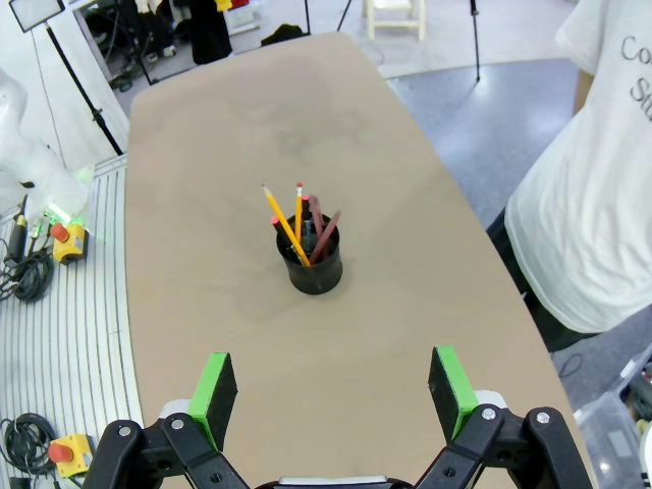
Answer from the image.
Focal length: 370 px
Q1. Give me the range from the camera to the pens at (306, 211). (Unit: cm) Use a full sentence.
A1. The distance from the camera to the pens at (306, 211) is 48.2 centimetres.

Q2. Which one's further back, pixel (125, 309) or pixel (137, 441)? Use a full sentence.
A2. Ranking pixel (125, 309) and pixel (137, 441) by depth, the farther comes out as pixel (125, 309).

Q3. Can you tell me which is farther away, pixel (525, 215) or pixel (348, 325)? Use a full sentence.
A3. In terms of distance to the camera, between pixel (525, 215) and pixel (348, 325) the larger belongs to pixel (525, 215).

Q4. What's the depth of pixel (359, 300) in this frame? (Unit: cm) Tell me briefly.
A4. From the lens, pixel (359, 300) is about 53.6 centimetres away.

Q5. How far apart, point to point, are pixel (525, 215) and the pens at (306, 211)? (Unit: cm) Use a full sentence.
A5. The distance from pixel (525, 215) to the pens at (306, 211) is 41.5 centimetres.

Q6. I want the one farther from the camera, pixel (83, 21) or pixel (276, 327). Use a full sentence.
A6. Comparing pixel (83, 21) with pixel (276, 327), the object at greater depth is pixel (83, 21).

